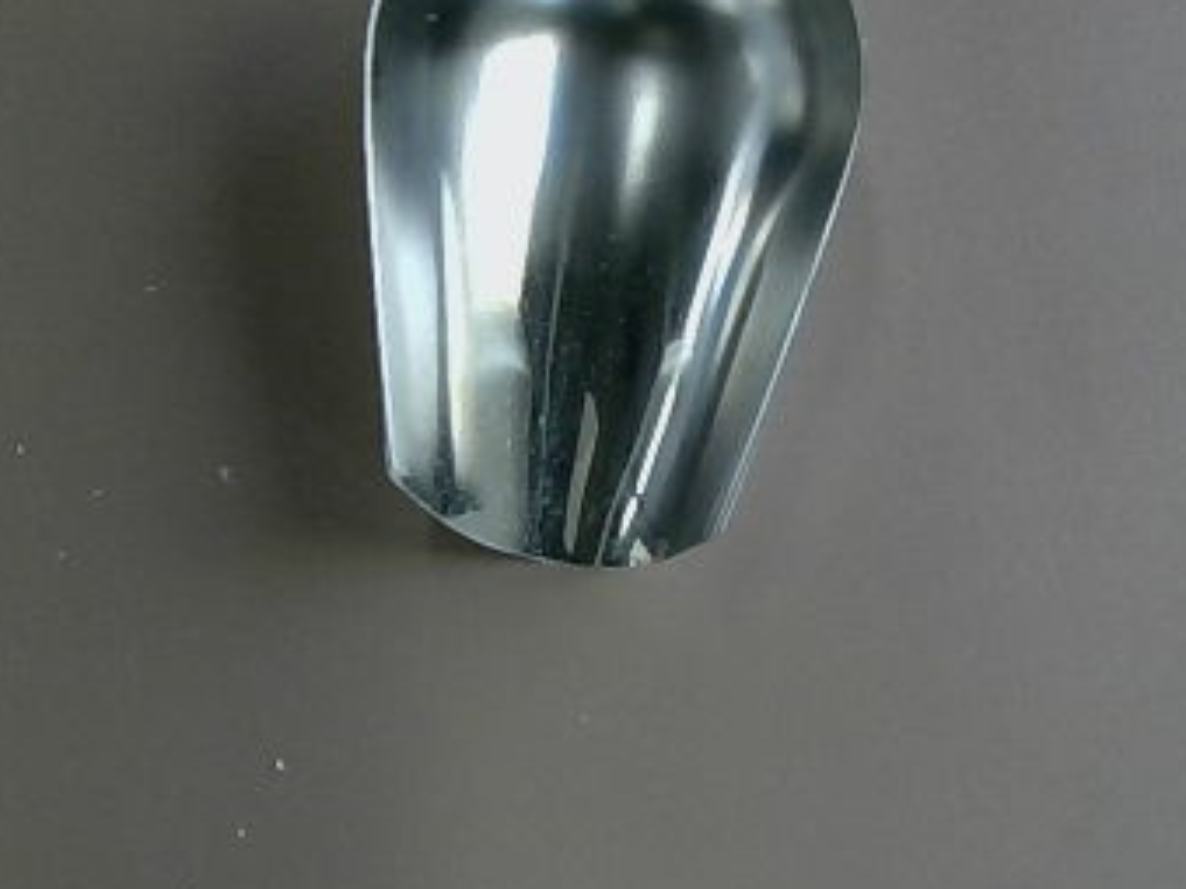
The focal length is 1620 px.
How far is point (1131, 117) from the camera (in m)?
0.362
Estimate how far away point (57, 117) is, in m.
0.350
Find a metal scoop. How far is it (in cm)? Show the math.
Pixel: (603, 211)
Endpoints: (365, 106), (858, 106)
Span in the image = 858 - 365 = 493 px
Physical span ≈ 9.7 cm
Distance from the camera = focal length * physical span / span in the image = 1620 * 9.7 / 493 = 31.9 cm
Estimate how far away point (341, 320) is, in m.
0.352
